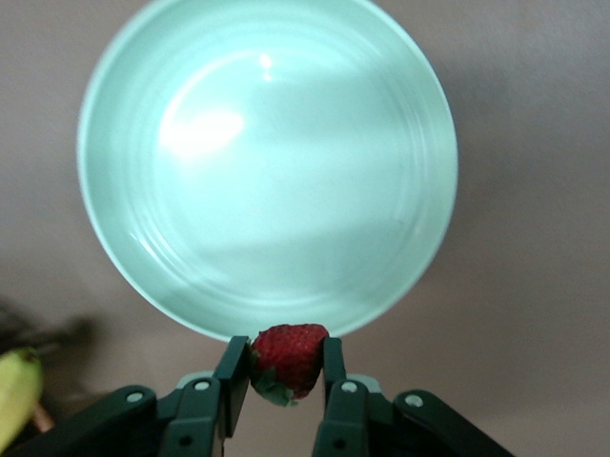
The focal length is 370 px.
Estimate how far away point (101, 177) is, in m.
0.195
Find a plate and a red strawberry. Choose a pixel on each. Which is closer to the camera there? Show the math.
Plate: at (268, 151), depth ≈ 21.0 cm
Red strawberry: at (287, 351), depth ≈ 14.0 cm
Comparison: 14.0 < 21.0
Closer: red strawberry
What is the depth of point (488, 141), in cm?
21.7
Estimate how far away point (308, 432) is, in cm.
28.2
